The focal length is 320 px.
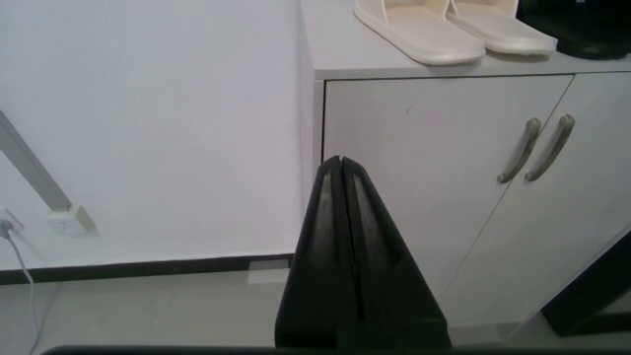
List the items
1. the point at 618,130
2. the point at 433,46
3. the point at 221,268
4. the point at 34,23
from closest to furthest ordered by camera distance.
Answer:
1. the point at 433,46
2. the point at 618,130
3. the point at 34,23
4. the point at 221,268

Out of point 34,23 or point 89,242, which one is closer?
point 34,23

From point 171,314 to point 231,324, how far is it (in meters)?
0.18

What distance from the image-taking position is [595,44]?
0.34 m

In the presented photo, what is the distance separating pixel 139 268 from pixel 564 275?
1103 mm

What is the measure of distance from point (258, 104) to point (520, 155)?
1.550 feet

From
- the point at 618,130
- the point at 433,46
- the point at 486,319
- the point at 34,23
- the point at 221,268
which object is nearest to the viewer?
the point at 433,46

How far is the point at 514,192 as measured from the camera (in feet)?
1.52

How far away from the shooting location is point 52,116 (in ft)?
2.11

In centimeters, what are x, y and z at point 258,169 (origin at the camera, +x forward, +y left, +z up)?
(77.1, 12.4, 2.9)

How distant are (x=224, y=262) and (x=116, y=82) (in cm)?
59.5

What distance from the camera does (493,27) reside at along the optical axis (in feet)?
1.13

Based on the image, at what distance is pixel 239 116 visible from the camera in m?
0.68

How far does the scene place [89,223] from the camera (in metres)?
0.84

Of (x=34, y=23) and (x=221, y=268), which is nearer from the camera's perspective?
(x=34, y=23)

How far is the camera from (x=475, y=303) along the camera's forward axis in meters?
0.72

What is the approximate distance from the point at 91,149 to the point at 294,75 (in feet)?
1.55

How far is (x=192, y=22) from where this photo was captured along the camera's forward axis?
560 mm

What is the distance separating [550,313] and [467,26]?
1.00 m

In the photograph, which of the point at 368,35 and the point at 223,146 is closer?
the point at 368,35

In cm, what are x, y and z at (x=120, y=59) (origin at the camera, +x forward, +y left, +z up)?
(58.7, 34.9, 22.4)

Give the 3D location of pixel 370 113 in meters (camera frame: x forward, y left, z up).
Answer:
(0.344, -0.064, 0.072)

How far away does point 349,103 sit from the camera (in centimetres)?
33.2
